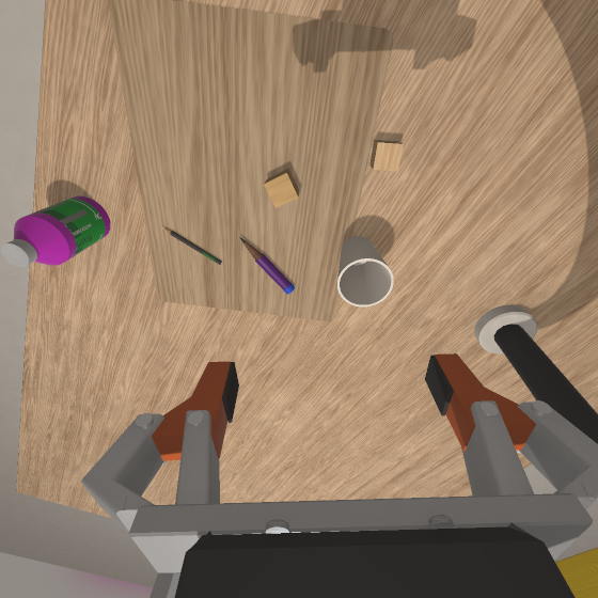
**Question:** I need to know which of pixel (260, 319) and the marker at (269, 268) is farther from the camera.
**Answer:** pixel (260, 319)

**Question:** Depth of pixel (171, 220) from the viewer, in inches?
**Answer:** 18.3 inches

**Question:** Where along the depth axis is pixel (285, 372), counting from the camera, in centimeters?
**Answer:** 62.5 centimeters

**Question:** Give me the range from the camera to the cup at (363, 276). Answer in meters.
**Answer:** 0.457 meters

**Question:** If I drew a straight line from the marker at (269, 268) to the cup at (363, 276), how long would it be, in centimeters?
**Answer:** 14.3 centimeters

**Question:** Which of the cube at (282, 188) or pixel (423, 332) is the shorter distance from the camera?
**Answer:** the cube at (282, 188)

